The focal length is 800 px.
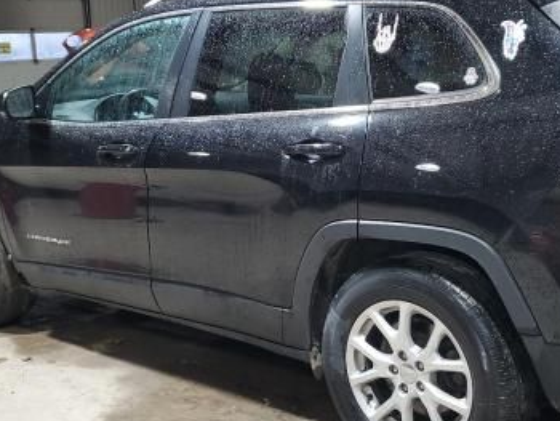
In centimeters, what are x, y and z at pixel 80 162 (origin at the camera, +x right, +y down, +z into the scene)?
(-84, -20, 350)

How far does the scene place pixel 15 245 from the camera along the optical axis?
3.99 meters

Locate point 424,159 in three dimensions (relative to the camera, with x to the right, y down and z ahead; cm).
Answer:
(43, -15, 234)

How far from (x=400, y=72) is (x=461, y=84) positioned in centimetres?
23

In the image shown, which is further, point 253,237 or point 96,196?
point 96,196

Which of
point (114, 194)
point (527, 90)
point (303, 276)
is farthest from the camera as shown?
point (114, 194)

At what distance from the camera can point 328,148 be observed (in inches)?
102

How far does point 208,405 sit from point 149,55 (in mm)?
1460

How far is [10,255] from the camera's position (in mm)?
4049

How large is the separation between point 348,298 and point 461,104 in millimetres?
726

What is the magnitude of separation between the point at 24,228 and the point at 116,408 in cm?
108

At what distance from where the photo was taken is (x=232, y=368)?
11.8ft

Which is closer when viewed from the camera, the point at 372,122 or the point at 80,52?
the point at 372,122

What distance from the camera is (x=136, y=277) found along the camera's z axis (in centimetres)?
340

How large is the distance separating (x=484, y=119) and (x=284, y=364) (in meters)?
1.76

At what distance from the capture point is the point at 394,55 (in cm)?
253

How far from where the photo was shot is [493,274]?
2228 mm

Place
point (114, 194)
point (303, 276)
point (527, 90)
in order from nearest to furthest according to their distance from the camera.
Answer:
point (527, 90) < point (303, 276) < point (114, 194)

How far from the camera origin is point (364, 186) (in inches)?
97.7

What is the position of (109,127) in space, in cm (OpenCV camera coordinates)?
(-70, -34, 340)

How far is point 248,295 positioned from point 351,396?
0.56m

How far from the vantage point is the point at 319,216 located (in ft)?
8.61

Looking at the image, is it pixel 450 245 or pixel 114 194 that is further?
pixel 114 194
